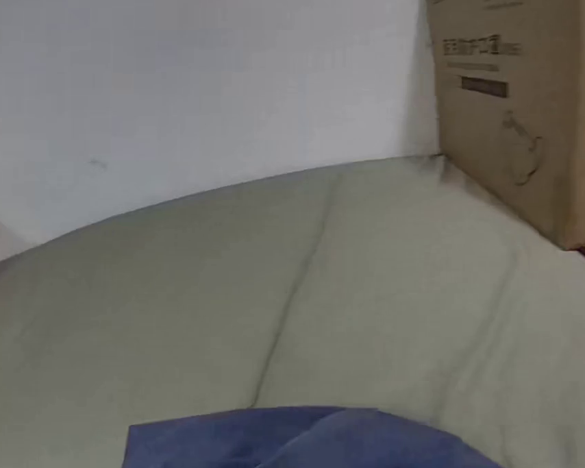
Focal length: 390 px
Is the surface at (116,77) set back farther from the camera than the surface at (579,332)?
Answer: yes
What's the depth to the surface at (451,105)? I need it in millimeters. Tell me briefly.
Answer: Around 882 mm.
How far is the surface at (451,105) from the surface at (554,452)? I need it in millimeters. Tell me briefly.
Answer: Close to 843 mm.
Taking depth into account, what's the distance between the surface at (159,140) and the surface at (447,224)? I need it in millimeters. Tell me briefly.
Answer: Looks like 772 mm.
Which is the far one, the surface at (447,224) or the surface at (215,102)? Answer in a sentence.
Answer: I think the surface at (215,102).
